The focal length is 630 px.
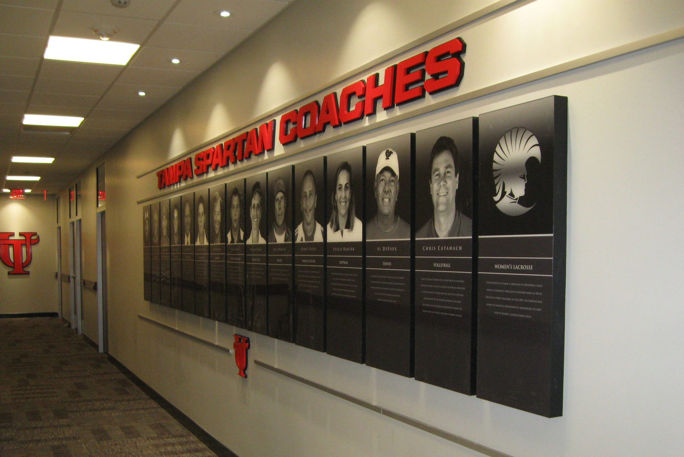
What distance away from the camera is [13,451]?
5.68m

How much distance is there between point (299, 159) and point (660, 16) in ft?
8.68

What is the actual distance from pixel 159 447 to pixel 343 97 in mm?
3811

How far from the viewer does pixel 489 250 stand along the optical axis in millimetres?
2445

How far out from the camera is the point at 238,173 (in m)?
5.26

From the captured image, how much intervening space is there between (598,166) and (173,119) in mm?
5633

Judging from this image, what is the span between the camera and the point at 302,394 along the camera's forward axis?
4.14m

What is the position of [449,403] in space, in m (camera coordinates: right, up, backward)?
(0.48, -0.78, -2.78)

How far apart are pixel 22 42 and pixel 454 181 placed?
4.01m

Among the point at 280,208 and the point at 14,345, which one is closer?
the point at 280,208

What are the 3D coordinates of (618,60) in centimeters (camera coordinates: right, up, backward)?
(91, 55, -206)

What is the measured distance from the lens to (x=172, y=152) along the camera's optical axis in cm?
694

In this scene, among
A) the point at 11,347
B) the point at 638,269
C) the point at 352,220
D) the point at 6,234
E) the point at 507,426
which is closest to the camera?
the point at 638,269

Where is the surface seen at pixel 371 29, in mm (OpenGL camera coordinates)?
(161, 1085, -3410)

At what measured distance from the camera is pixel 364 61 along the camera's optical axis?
347 cm

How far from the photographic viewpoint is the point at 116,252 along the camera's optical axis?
31.9 ft

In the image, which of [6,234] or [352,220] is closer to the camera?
[352,220]

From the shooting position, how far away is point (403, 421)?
304 centimetres

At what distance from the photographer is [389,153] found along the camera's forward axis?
10.2 ft

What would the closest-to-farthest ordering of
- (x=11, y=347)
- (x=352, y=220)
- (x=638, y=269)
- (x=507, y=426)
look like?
(x=638, y=269), (x=507, y=426), (x=352, y=220), (x=11, y=347)

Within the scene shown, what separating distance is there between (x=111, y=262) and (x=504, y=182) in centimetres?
891

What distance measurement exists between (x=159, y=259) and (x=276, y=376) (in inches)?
122

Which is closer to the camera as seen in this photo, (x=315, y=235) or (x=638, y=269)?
(x=638, y=269)
